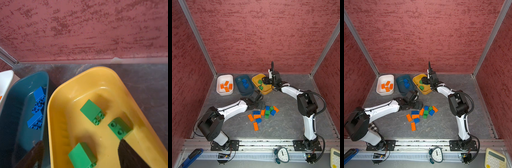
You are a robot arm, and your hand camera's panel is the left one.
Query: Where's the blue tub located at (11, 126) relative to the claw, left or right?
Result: Left, that's it.
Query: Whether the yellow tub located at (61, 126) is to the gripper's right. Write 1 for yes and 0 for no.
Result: 0
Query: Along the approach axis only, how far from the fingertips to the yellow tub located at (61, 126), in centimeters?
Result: 11.3 centimeters in the pointing direction.
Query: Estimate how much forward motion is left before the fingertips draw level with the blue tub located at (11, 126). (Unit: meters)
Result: 0.166 meters along the approach axis.
